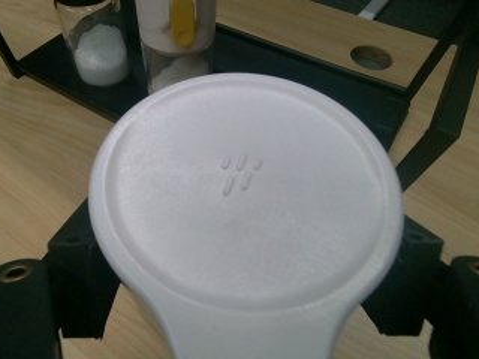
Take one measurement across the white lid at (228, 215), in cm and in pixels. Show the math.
Real span ≈ 6.2 cm
Endpoints: (92, 215), (401, 215)
Apparent span = 401 - 92 = 309 px
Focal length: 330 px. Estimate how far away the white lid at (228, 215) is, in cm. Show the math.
Depth = focal length × real span / apparent span = 330 × 6.2 / 309 = 6.6 cm
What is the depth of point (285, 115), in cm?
7.7
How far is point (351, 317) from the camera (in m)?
0.229
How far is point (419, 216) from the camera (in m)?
0.274
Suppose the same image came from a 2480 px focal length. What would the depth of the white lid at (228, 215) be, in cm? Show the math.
Depth = focal length × real span / apparent span = 2480 × 6.2 / 309 = 49.8 cm
